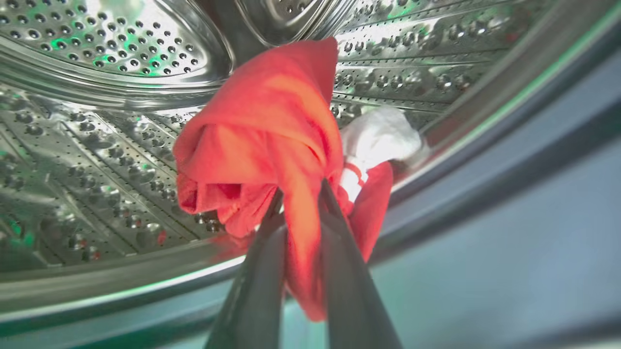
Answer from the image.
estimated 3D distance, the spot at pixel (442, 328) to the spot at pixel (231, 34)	0.383 m
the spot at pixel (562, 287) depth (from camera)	0.086 m
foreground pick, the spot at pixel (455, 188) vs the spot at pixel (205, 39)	The spot at pixel (455, 188)
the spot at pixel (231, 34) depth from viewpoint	0.330 m
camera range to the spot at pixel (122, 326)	0.119 m
